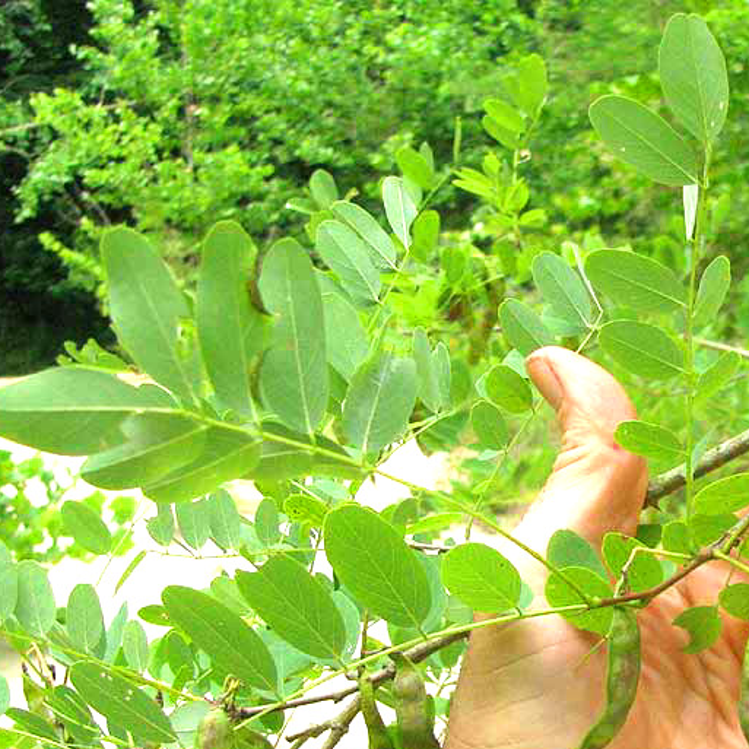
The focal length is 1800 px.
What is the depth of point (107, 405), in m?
0.378
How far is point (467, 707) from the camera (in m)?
0.530
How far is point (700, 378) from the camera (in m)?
0.495
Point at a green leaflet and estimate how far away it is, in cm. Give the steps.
Location: (294, 339)
Edges: (286, 240), (301, 432)
Size in the image = √((301 − 286)² + (432 − 240)²) = 193 px
Actual size ≈ 4.3 cm
Depth = focal length × actual size ÷ size in the image = 1800 × 4.3 ÷ 193 = 40.1 cm
